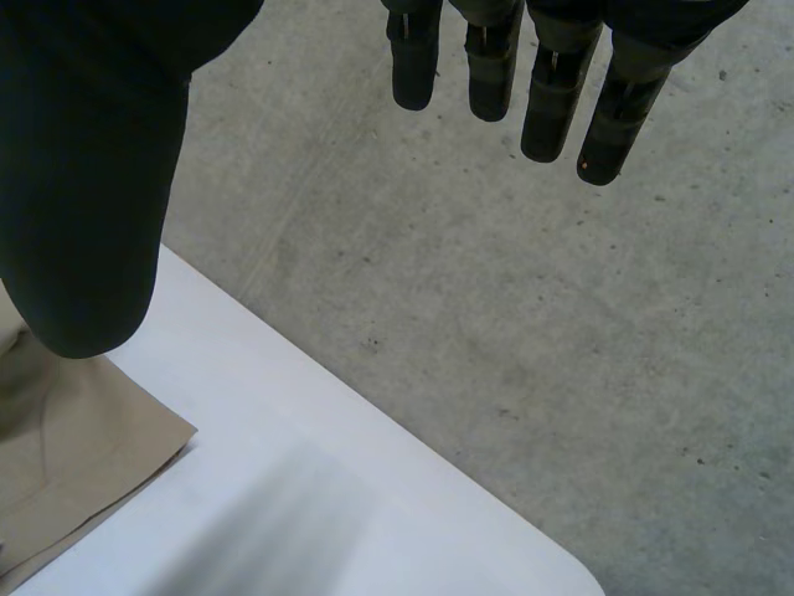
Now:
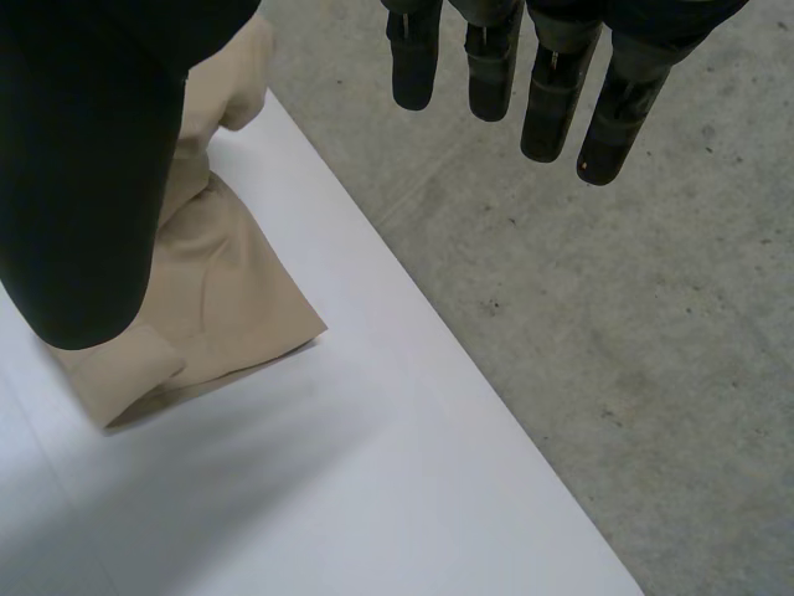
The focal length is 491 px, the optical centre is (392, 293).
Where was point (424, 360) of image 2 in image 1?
[320, 418]
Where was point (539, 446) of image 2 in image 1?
[454, 462]
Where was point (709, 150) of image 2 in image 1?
[512, 157]
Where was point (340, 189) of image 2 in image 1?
[193, 272]
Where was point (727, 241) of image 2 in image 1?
[551, 230]
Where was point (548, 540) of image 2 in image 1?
[485, 551]
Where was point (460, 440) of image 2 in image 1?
[375, 485]
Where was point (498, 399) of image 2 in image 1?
[403, 430]
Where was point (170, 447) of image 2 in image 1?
out of view
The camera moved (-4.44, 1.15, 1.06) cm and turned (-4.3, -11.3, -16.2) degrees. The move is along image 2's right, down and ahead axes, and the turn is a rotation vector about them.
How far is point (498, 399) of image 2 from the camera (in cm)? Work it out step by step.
Same point in image 1: (403, 430)
Lens distortion: small
Without the rotation = (403, 430) rotated by (4.3, 11.3, 16.2) degrees = (465, 405)
Disparity in x = 465 - 498 = -33 px
Pixels from centre = 465 - 392 = 73 px
Depth = (focal length * move right - pixels from centre * move ahead) / disparity = (491 * (-4.44) - 73 * 1.06) / (-33) = (-2180.04 - 77.38) / (-33) = -2257.42 / (-33) = 68.4 cm
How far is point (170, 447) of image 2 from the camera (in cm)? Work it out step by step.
Same point in image 1: out of view, so can't triangulate
Depth: about 36.8 cm
